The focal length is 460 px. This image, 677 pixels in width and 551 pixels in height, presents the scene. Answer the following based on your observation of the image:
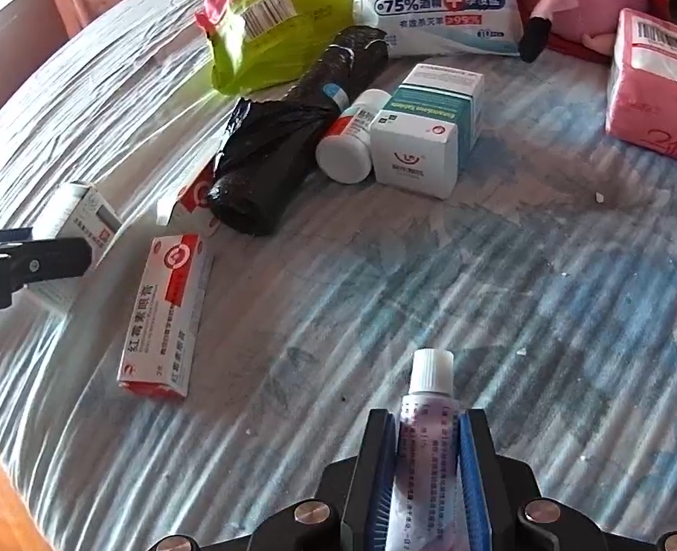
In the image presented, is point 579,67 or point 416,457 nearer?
point 416,457

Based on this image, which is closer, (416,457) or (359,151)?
(416,457)

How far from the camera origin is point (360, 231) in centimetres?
18.2

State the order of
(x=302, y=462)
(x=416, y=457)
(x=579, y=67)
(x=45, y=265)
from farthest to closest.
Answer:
(x=579, y=67) → (x=45, y=265) → (x=302, y=462) → (x=416, y=457)

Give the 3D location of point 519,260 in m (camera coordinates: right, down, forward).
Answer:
(0.067, -0.006, 0.162)

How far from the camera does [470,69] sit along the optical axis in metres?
0.235

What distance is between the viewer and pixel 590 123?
0.198 m

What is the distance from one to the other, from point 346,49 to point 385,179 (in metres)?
0.084

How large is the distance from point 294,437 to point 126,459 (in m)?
0.069

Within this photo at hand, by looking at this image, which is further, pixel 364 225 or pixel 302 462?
pixel 364 225

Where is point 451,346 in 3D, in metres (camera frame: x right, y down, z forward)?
(0.038, 0.024, 0.150)

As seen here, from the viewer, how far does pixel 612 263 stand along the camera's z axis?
0.154 metres

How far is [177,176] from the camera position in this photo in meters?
0.224

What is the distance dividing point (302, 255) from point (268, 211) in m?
0.022

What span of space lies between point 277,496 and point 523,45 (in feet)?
0.806

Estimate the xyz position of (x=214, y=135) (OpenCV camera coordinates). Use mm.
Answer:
(-69, -75, 236)

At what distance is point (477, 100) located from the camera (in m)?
0.180

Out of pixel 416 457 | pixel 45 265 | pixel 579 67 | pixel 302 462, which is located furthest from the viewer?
pixel 579 67

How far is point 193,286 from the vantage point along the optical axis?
17.5 centimetres

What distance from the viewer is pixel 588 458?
0.120 m

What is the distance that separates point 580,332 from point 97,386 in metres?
0.188

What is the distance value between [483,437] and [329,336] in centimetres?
7.6

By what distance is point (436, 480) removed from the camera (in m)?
0.100
